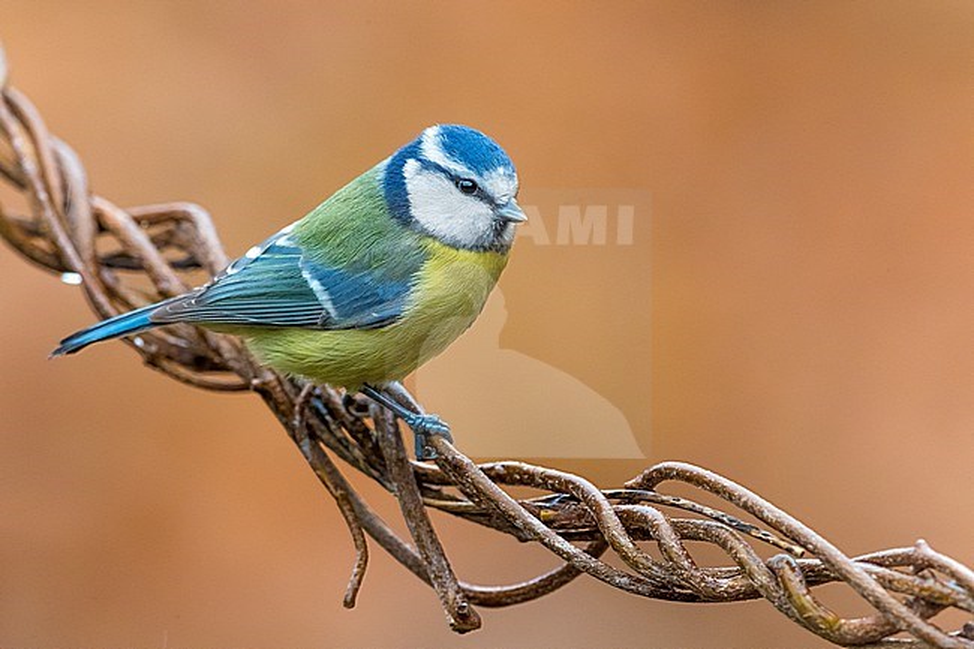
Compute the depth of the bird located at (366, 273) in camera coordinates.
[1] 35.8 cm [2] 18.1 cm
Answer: 1
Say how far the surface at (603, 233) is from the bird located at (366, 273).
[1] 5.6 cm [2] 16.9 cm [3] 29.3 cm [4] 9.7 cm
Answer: 1
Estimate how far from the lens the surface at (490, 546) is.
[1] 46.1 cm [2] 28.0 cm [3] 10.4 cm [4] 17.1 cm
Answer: 1
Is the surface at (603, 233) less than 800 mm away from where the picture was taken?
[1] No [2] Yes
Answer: 2
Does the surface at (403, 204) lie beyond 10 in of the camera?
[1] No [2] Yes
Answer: 2
